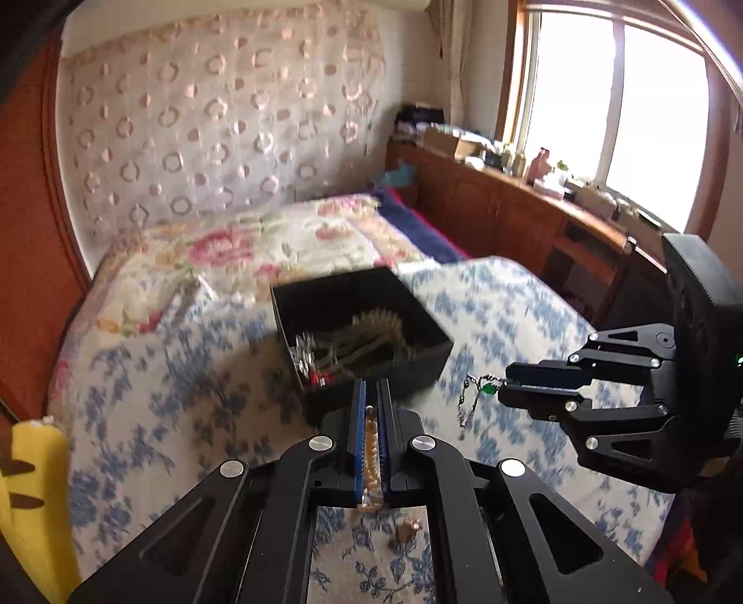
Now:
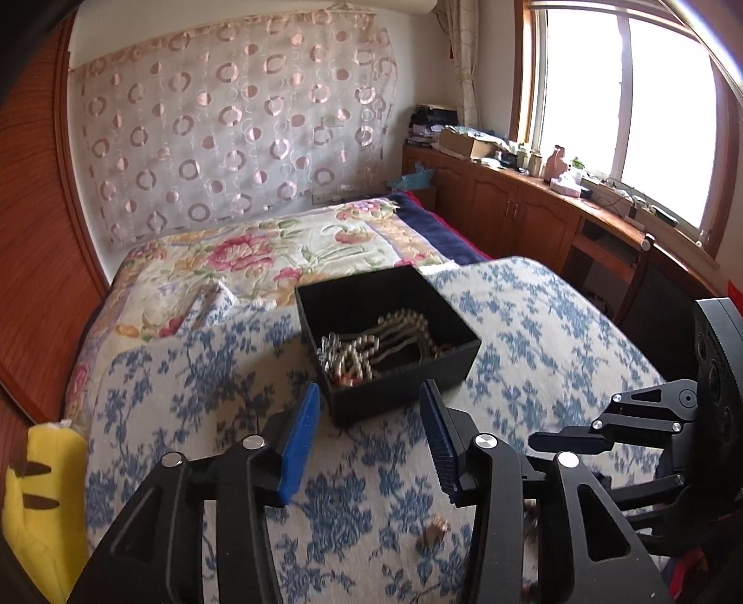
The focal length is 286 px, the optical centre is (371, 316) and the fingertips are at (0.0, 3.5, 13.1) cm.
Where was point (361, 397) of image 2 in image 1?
[334, 396]
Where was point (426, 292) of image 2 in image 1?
[401, 292]
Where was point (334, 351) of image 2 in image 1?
[308, 349]
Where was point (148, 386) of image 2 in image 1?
[128, 384]
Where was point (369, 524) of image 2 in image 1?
[342, 522]
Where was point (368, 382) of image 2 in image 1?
[341, 382]
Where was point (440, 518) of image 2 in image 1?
[412, 516]
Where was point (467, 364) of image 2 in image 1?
[439, 365]
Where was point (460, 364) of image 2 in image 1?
[432, 365]
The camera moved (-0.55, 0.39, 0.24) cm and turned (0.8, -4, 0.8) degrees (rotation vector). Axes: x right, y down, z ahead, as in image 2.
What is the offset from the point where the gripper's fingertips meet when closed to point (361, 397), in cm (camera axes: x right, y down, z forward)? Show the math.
Match in image 1: (334, 396)
Lens distortion: small
Corrected for the turn = (334, 396) rotated by (-0.8, 4, -0.8) degrees = (355, 400)
Shift in x = 355 - 361 = -6 px, too small to triangulate
Depth by eye ≈ 19.6 cm
Right of the camera = (x - centre x) × depth / focal length = (361 - 371) × 19.6 / 286 = -0.7 cm
Down from the camera = (y - centre y) × depth / focal length = (397 - 316) × 19.6 / 286 = 5.6 cm
From the fingertips = (right, down, depth) - fingertips = (-0.7, 5.6, 19.6) - (0.0, 3.5, 13.1) = (-0.7, 2.1, 6.5) cm
If I closed now, would that point be between the fingertips? no
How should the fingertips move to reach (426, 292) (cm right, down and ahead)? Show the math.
Match in image 1: (401, 292)
Lens distortion: small
Corrected for the turn = (401, 292) rotated by (-0.8, 4, -0.8) degrees = (421, 295)
Shift in x = 421 - 426 = -5 px, too small to triangulate
Depth by eye ≈ 28.1 cm
Right of the camera = (x - centre x) × depth / focal length = (426 - 371) × 28.1 / 286 = 5.4 cm
Down from the camera = (y - centre y) × depth / focal length = (292 - 316) × 28.1 / 286 = -2.4 cm
From the fingertips = (right, down, depth) - fingertips = (5.4, -2.4, 28.1) - (0.0, 3.5, 13.1) = (5.4, -5.9, 15.0) cm
If I closed now, would that point be between the fingertips? no
